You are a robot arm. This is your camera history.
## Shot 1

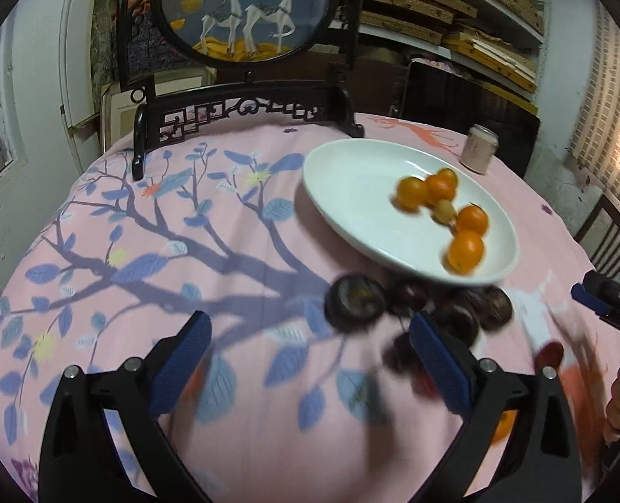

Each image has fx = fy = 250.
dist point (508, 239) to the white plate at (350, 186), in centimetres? 19.7
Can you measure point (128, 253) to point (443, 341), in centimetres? 24.3
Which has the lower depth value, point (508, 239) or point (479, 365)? point (479, 365)
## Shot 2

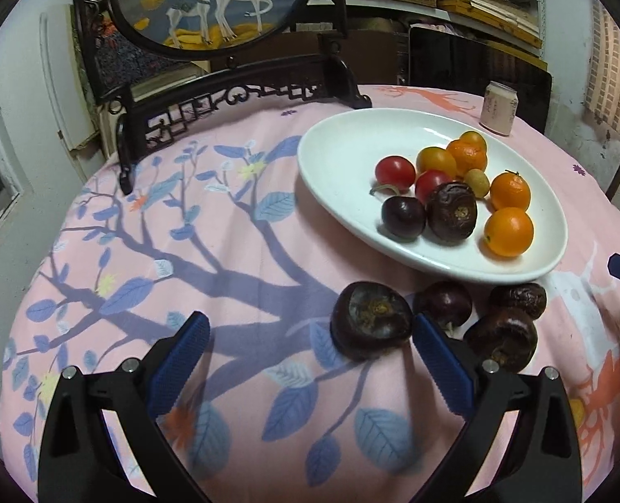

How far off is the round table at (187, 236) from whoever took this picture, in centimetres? 18.6
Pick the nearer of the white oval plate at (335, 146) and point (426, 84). white oval plate at (335, 146)
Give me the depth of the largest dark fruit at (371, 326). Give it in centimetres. 11.2
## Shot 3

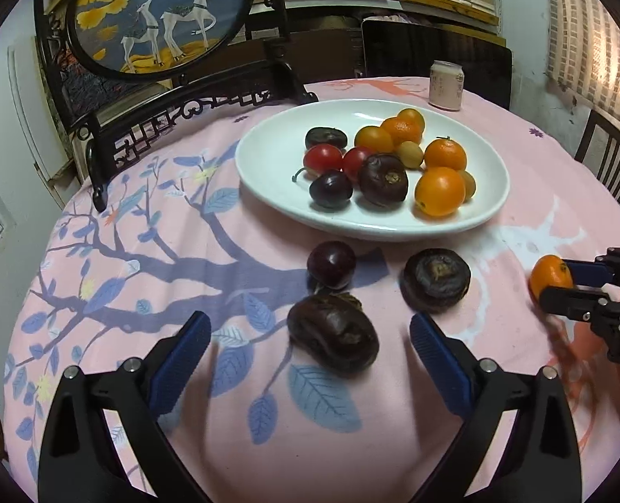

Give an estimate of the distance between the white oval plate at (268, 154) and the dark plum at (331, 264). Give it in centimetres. 15.4
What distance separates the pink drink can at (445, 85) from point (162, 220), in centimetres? 46.9
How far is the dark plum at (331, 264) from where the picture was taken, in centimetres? 13.0
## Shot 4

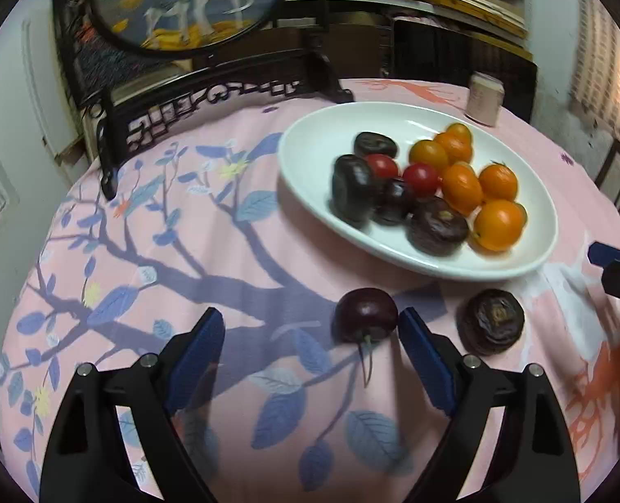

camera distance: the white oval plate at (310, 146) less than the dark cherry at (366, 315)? Nope.
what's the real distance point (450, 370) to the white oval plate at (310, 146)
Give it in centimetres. 20.5
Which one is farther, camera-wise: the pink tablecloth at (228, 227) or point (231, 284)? pink tablecloth at (228, 227)
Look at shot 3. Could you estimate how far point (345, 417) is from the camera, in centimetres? 10.2
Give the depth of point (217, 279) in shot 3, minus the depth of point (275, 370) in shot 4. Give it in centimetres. 4.4
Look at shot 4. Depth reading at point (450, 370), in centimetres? 6.8
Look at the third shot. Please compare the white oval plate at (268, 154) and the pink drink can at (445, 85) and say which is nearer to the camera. white oval plate
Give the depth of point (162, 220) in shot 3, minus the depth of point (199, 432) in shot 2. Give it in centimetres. 11.7
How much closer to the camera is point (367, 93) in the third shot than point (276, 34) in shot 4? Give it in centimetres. 30.5
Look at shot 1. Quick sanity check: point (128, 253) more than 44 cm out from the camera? Nope.
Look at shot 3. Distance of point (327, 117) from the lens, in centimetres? 28.5
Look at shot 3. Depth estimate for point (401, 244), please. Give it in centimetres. 16.7
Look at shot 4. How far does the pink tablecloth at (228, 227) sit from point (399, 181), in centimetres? 12.5
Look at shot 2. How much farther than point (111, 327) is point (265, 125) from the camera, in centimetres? 19.1
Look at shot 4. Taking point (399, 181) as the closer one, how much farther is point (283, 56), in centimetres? 15.2
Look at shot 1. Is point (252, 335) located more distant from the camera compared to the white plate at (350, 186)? Nope.
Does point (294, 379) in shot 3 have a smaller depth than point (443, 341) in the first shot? Nope.
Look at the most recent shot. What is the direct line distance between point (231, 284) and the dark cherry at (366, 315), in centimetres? 8.3
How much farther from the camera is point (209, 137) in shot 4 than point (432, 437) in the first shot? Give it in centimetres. 17.9
